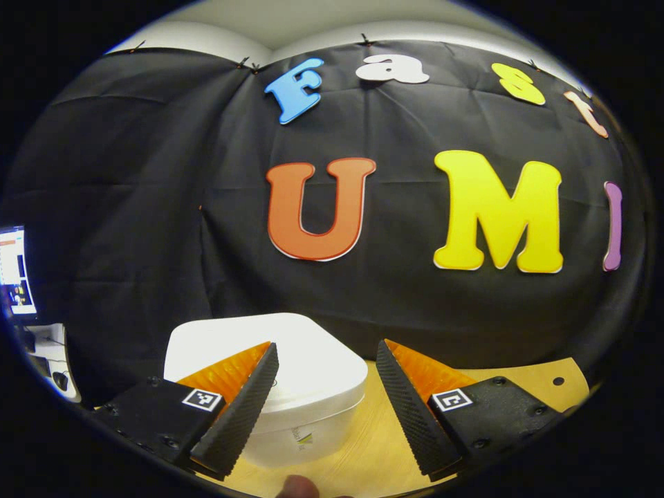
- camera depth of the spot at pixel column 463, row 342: 16.3 in
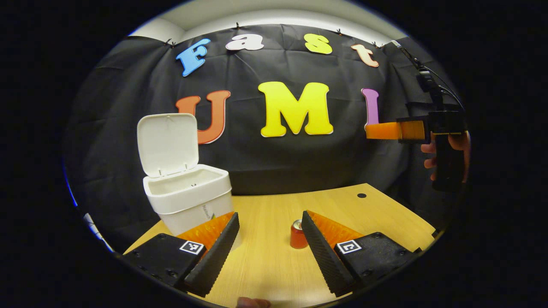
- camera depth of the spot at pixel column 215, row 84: 22.2 in
